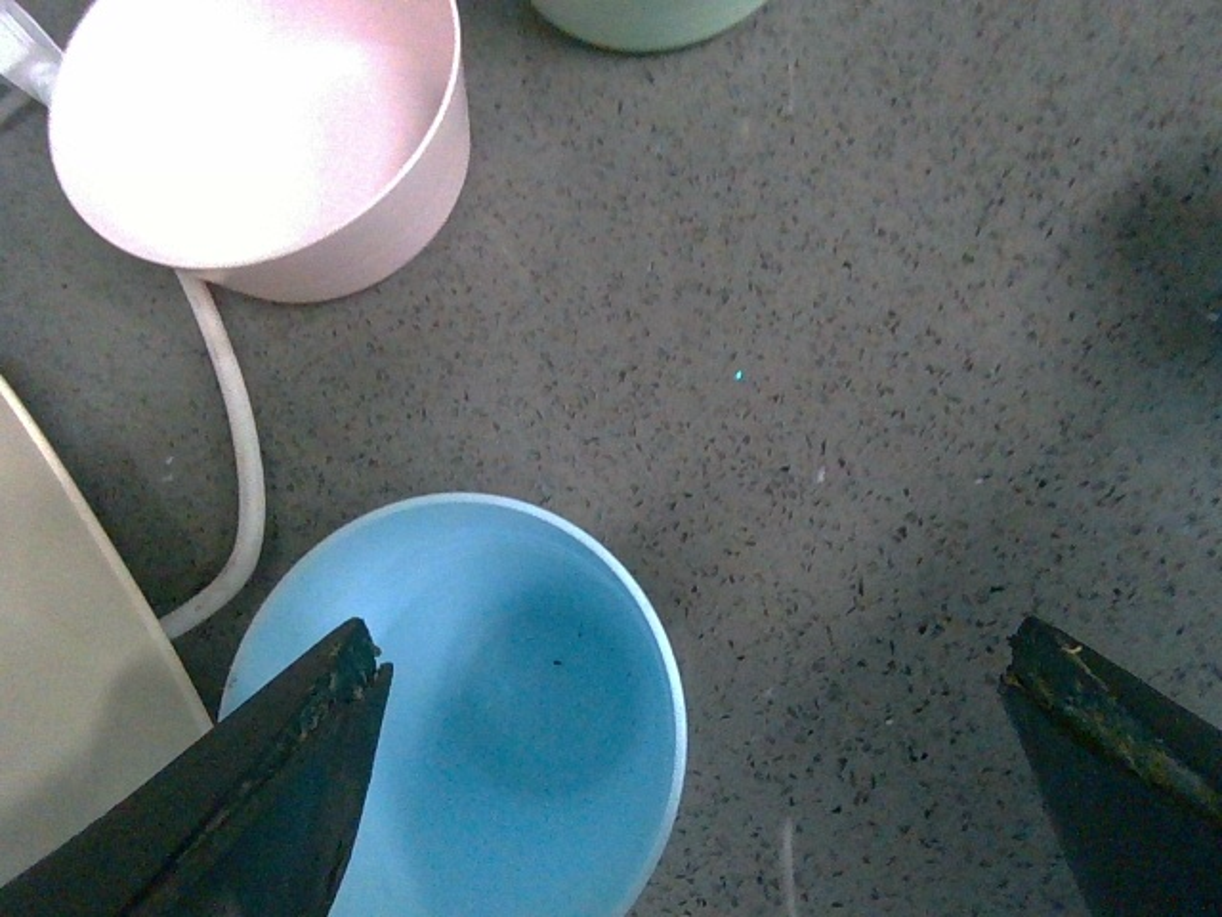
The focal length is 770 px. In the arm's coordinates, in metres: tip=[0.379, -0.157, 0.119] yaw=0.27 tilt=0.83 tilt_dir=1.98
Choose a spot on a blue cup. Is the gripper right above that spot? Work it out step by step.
Blue cup: at (527, 782)
Going straight down, the gripper lands at: (695, 666)
Offset right in the picture ≈ -0.042 m
Offset up in the picture ≈ -0.030 m
Picture right, in the arm's axes = (cos(yaw), sin(yaw)) = (cos(0.27), sin(0.27)) = (0.964, 0.267)
Picture up, in the arm's axes = (-sin(yaw), cos(yaw)) = (-0.267, 0.964)
Move = offset right × picture right + offset up × picture up = -0.042 × (0.964, 0.267) + (-0.030) × (-0.267, 0.964) = (-0.032, -0.040) m
New position = tip + move = (0.379, -0.157) + (-0.032, -0.040) = (0.347, -0.197) m
Distance to move = √((-0.032)² + (-0.040)²) = 0.051 m
Lined up (within 0.02 m)? 0.051 ≥ 0.02, so no
